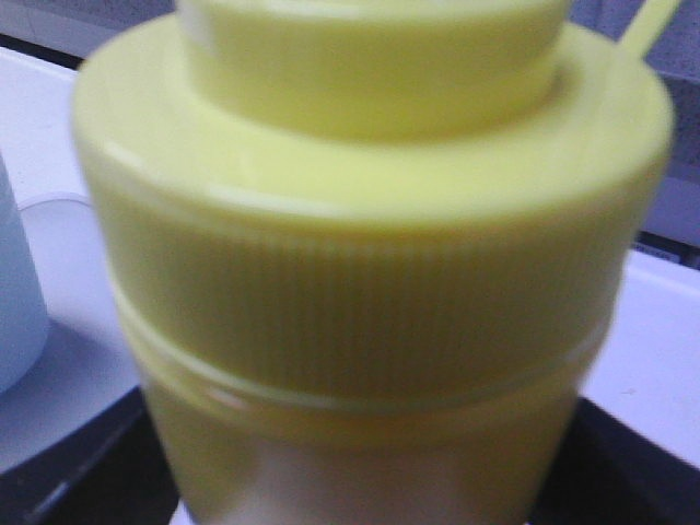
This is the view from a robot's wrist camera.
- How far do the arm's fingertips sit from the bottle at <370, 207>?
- 7.9 centimetres
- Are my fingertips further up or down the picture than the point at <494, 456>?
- up
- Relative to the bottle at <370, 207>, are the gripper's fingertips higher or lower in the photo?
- lower
